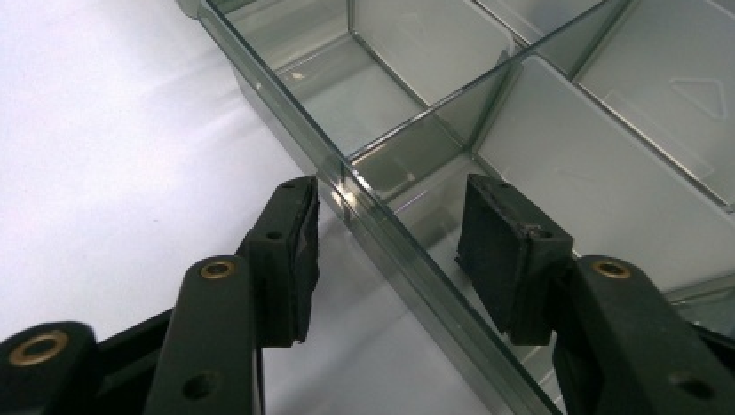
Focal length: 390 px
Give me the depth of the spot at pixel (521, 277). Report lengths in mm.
70

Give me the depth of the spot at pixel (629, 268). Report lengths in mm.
64

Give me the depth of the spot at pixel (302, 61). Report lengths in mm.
138

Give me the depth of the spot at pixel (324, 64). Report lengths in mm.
138

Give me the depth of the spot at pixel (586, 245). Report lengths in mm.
102

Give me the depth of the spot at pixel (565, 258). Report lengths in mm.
68

